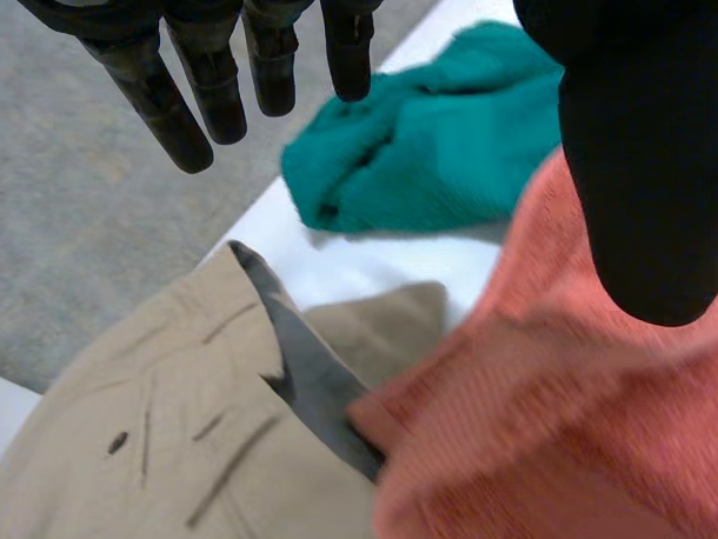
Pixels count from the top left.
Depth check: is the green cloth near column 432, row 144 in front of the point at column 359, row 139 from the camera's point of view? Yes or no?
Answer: yes
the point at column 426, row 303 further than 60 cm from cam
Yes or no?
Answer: no
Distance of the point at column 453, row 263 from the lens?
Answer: 29.0 cm
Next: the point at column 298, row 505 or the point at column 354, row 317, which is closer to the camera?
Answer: the point at column 298, row 505
